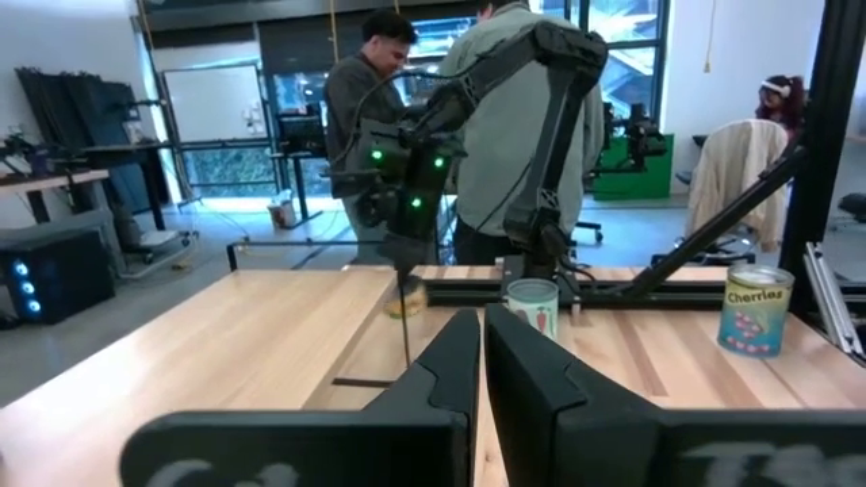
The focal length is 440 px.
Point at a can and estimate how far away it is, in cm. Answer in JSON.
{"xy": [759, 284], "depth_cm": 51.1}
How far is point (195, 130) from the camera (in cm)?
419.8
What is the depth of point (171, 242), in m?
3.553
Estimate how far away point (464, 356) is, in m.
0.076
